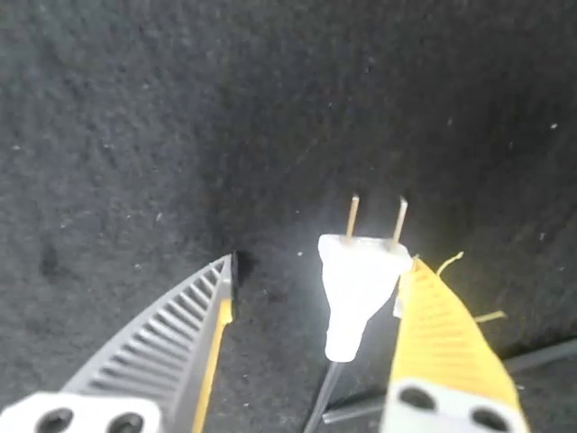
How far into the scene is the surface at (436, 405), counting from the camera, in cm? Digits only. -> 7.1
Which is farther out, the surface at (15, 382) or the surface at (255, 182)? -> surface at (15, 382)
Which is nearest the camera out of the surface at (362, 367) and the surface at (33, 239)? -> surface at (33, 239)
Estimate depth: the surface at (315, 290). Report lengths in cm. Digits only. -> 12.8
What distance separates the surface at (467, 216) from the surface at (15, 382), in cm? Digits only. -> 16.1
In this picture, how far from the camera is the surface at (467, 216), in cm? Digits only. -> 11.6
